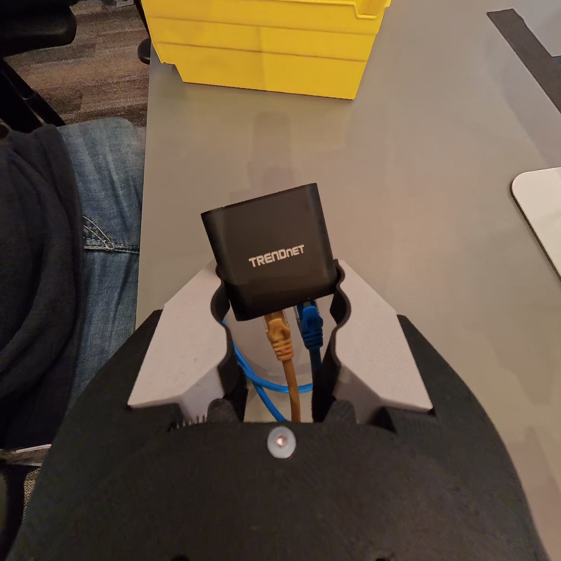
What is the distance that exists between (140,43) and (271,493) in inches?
91.37

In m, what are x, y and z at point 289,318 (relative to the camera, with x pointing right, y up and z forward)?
(0.010, -0.039, 0.245)

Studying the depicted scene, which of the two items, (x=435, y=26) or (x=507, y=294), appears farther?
(x=435, y=26)

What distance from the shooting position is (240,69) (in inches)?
13.01

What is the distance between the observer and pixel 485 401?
0.707ft

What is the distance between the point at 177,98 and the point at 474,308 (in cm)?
48.5

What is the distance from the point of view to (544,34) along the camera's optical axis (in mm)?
380

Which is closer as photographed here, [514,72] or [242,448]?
[242,448]

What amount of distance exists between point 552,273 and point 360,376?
1.077ft

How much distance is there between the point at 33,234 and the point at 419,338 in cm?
33.5

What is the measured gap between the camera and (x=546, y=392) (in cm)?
21.6

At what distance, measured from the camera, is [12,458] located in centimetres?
21.3

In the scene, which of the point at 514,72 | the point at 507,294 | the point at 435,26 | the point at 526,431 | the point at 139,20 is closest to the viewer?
the point at 526,431

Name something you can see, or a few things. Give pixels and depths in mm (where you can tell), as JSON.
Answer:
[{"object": "white rounded slab", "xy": [543, 218], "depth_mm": 270}, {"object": "smooth grey tabletop", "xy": [410, 212], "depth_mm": 283}, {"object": "yellow plastic bin", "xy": [264, 51], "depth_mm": 304}, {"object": "orange ethernet cord", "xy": [280, 337]}, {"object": "dark blue ethernet cord", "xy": [309, 329]}, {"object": "small black box-shaped network switch", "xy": [270, 246], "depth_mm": 103}]

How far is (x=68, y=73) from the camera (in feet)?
4.947

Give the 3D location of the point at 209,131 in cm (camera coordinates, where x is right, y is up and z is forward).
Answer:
(-10.1, 21.2, 33.6)

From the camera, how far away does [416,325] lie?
24.0cm

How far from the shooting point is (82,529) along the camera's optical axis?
0.126ft
